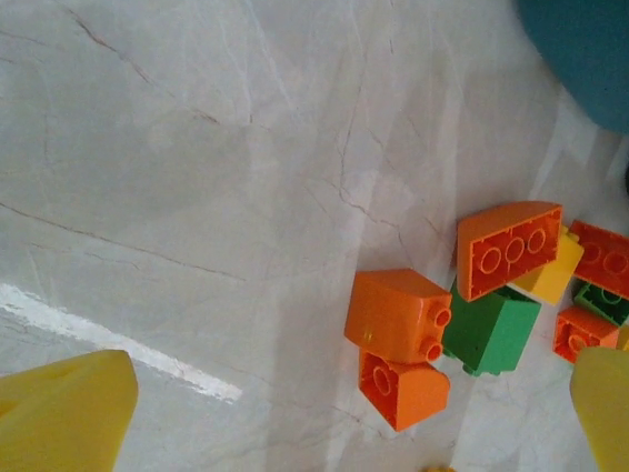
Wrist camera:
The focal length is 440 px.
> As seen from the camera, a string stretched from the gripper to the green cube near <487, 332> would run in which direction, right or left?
Right.
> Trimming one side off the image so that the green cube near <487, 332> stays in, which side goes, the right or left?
Left.
